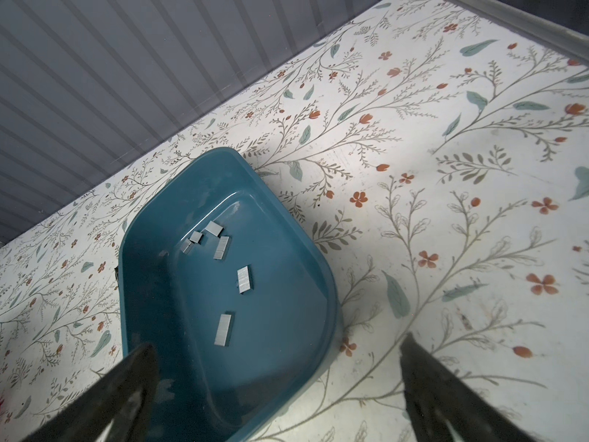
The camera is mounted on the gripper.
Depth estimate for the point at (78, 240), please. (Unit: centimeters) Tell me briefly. Depth: 44.9 centimetres.
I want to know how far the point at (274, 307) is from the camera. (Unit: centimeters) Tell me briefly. About 22.4 centimetres from the camera.
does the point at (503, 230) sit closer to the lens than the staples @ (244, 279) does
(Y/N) Y
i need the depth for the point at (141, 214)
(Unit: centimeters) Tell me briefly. It's 27.6 centimetres away.
